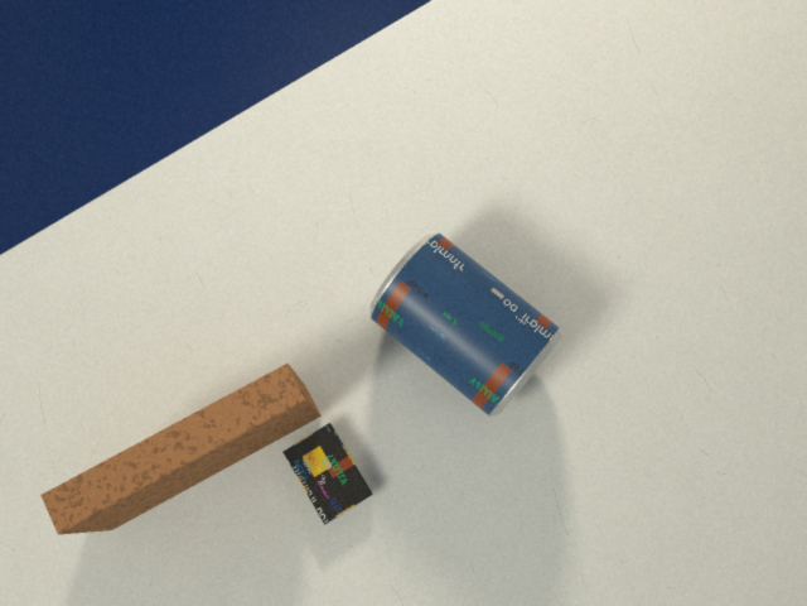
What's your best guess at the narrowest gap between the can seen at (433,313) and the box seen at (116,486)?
61 mm.
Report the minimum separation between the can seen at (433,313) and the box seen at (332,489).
72 mm.
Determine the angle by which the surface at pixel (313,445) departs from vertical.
90 deg.
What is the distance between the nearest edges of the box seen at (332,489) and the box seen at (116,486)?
8 mm.
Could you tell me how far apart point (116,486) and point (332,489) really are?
141 mm.
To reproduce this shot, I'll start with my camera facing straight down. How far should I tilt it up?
14 deg.
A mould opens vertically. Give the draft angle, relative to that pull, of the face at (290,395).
90 deg.
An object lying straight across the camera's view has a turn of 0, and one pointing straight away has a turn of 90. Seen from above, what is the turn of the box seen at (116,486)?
29 deg.
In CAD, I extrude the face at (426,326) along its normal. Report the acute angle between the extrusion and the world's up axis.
39 deg.
